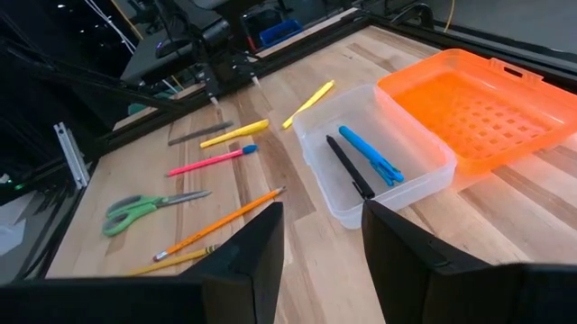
The distance separating the pink highlighter at (249, 148) from the fingertips is 0.372 m.
The lateral correction needed for the black pen at (361, 185) is to the right.
Measured along the approach axis, the fingertips are short of the blue pen at (388, 171) by 0.203 m.
Relative to my fingers, the blue pen at (388, 171) is on my right.
